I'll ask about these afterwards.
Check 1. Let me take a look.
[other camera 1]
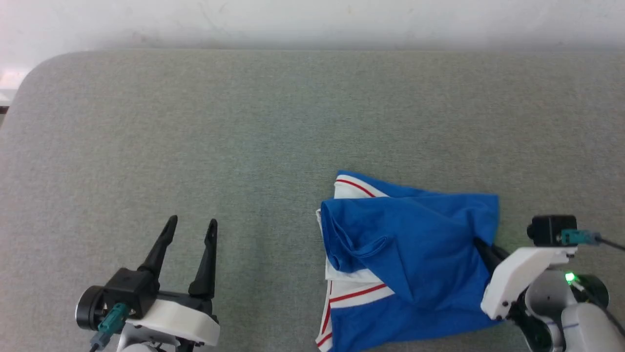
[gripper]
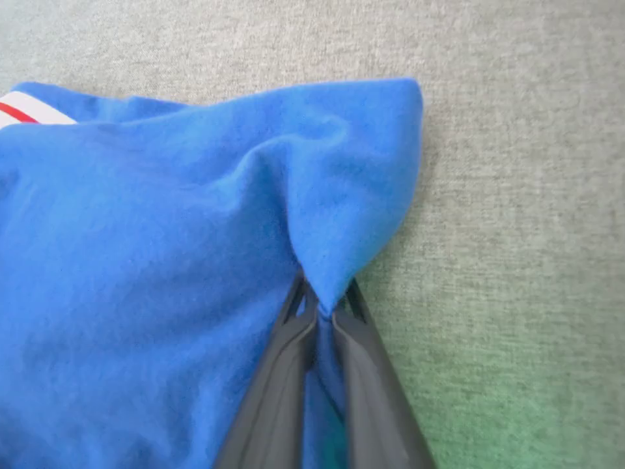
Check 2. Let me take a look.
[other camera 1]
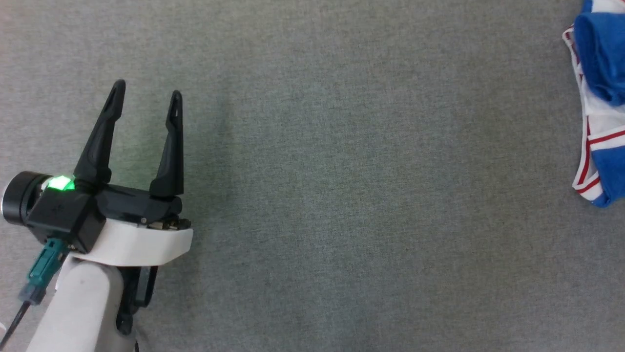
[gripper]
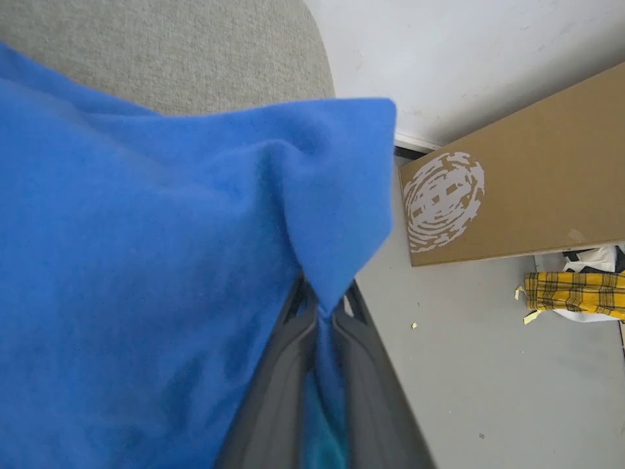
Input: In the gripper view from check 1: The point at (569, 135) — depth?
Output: 9.7 cm
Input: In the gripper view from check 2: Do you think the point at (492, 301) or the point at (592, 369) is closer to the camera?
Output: the point at (492, 301)
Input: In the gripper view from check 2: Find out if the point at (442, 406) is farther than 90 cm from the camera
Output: no
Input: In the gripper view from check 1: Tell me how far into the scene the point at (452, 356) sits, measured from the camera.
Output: 9.3 cm
